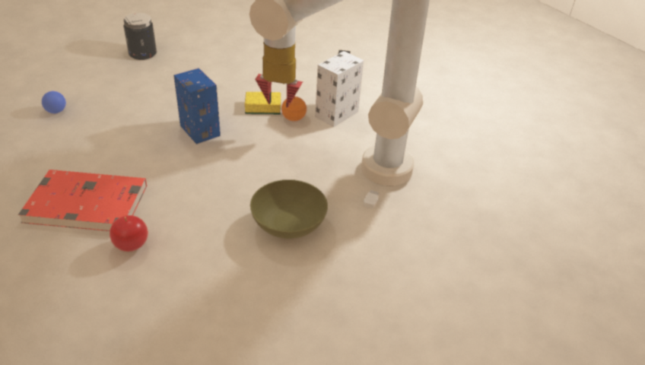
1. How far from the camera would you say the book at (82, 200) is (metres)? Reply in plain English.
Judging by eye, the book at (82, 200) is 1.23 m from the camera.
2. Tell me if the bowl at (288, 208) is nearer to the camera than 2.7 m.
yep
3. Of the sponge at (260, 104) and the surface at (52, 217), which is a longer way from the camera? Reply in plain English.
From the camera's viewpoint, the farther of the sponge at (260, 104) and the surface at (52, 217) is the sponge at (260, 104).
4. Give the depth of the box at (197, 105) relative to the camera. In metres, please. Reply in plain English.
Judging by eye, the box at (197, 105) is 1.36 m from the camera.
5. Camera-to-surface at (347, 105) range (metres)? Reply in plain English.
From the lens, the surface at (347, 105) is about 1.51 m away.
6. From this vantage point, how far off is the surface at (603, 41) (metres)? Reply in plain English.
The surface at (603, 41) has a depth from the camera of 1.97 m.
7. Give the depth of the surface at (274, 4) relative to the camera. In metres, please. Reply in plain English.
The estimated depth of the surface at (274, 4) from the camera is 1.20 m.
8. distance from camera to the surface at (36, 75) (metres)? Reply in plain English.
The surface at (36, 75) sits 1.63 m from the camera.
